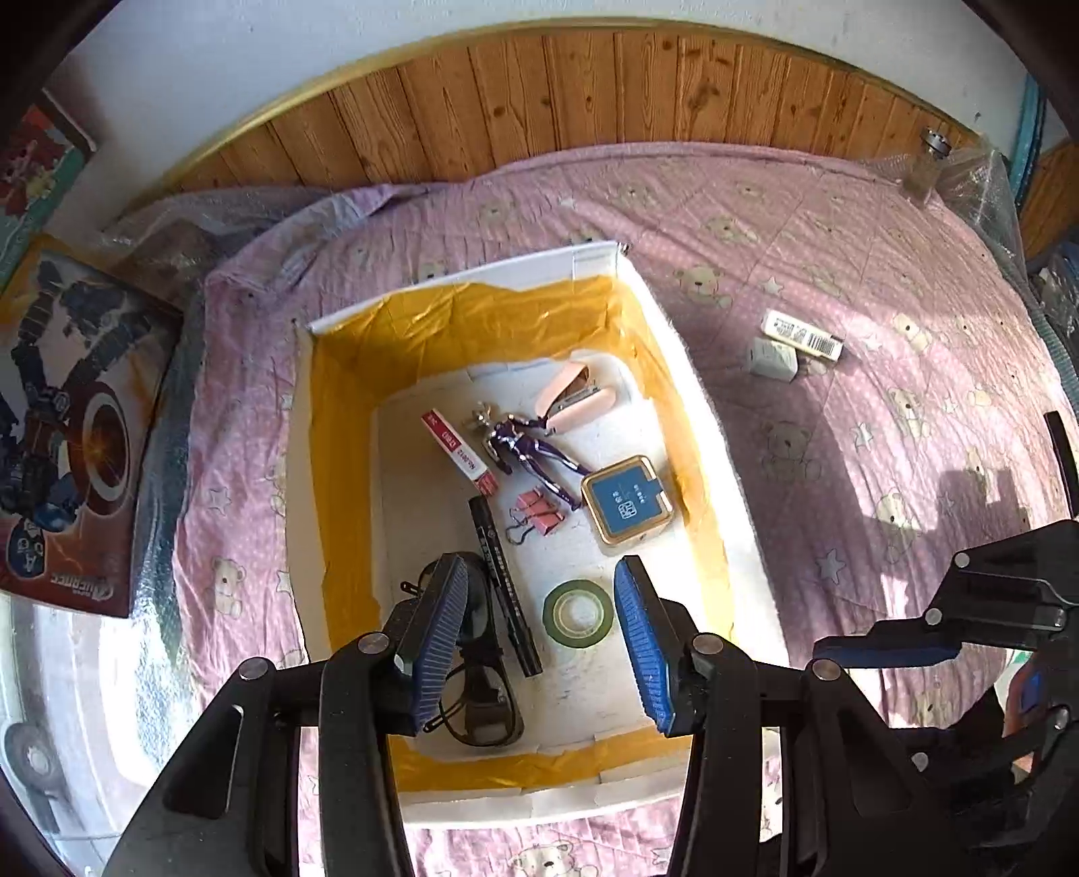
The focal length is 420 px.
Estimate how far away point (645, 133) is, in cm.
46.0
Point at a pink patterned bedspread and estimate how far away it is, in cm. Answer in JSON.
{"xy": [829, 235], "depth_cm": 39.6}
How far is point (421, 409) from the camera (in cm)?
34.5
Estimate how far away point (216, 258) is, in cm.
40.7
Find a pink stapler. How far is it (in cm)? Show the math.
Position in the image: (571, 400)
Opposite edges: (550, 383), (590, 420)
Size in pixels = √((590 − 550)² + (420 − 383)²) = 54 px
Real size ≈ 4.2 cm
Depth = focal length × real size ÷ size in pixels = 420 × 4.2 ÷ 54 = 32.7 cm
